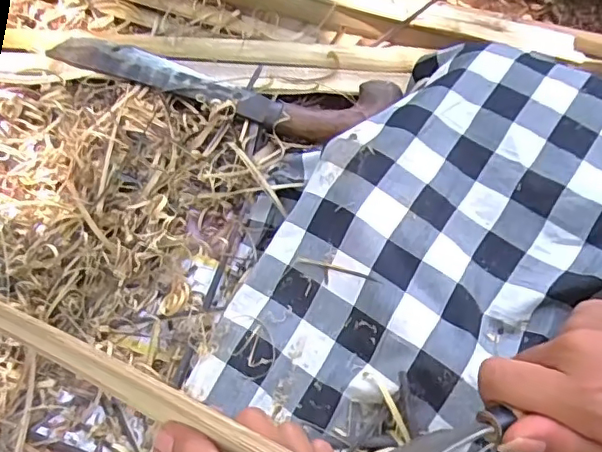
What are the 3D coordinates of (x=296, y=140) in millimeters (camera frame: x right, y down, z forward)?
(-5, -89, 578)

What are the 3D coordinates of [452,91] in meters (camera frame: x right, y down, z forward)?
(0.127, -0.113, 0.467)

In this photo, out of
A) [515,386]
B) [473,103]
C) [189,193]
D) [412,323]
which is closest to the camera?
[515,386]

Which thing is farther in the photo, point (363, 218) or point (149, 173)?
point (149, 173)

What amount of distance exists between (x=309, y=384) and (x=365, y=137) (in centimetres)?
20.0

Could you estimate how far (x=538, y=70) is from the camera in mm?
472

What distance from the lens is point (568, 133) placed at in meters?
0.438

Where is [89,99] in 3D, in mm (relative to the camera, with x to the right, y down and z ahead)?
(-230, -138, 607)

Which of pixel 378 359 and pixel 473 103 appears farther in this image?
pixel 473 103

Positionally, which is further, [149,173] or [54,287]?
[149,173]

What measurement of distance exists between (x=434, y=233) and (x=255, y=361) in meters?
0.161

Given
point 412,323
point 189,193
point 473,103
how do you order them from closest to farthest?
1. point 412,323
2. point 473,103
3. point 189,193

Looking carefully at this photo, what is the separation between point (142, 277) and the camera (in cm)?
50.1

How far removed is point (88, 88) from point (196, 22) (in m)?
0.143

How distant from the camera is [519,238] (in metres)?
0.418

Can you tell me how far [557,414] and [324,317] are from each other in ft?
0.631

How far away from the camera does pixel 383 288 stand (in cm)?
39.4

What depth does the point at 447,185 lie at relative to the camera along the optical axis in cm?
43.5

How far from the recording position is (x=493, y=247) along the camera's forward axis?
418mm

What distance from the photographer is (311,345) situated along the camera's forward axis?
0.404 m

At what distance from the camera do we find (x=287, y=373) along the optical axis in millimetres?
398

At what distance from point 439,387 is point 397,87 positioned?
326mm

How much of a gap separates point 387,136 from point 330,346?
0.173 m
